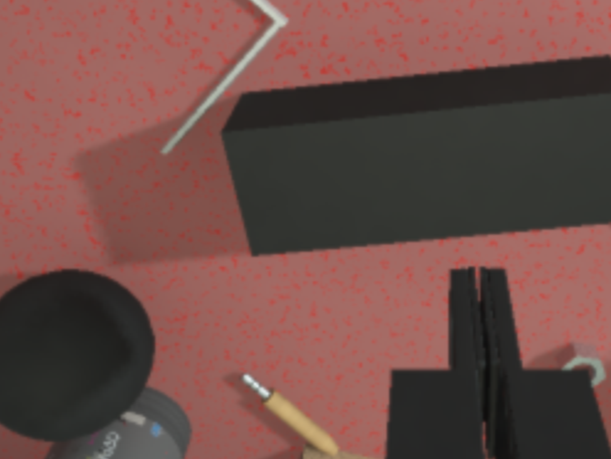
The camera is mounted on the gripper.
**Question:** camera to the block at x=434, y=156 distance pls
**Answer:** Around 20.7 centimeters.

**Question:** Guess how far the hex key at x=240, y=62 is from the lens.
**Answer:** Around 23.0 centimeters.

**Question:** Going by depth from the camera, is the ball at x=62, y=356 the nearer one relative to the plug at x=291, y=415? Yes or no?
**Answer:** Yes.

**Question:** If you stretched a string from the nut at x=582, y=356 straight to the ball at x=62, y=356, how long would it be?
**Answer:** Around 18.0 centimeters.

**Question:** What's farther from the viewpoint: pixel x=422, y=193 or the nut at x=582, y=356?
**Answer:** The nut at x=582, y=356.

